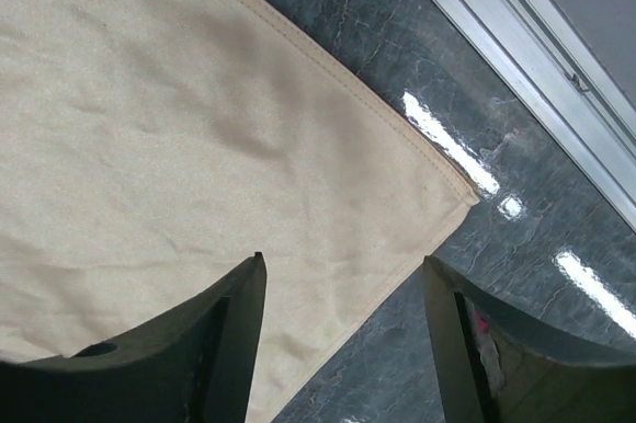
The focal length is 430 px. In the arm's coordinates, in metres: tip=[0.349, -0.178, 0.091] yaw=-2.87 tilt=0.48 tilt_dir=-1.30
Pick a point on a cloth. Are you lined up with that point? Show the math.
Cloth: pixel (183, 136)
Spot straight below the gripper: (344, 188)
Error right in the image ≈ -0.079 m
Error up in the image ≈ 0.028 m
Image right, in the arm's axes = (cos(yaw), sin(yaw)) = (cos(-2.87), sin(-2.87)) = (-0.963, -0.268)
Image up, in the arm's axes = (-sin(yaw), cos(yaw)) = (0.268, -0.963)
Move = error right × image right + error up × image up = -0.079 × (-0.963, -0.268) + 0.028 × (0.268, -0.963) = (0.084, -0.006) m
Target = tip + move = (0.349, -0.178) + (0.084, -0.006) = (0.433, -0.184) m
Distance to move = √(0.084² + (-0.006)²) = 0.084 m
Lined up (within 0.02 m)? 0.084 ≥ 0.02, so no
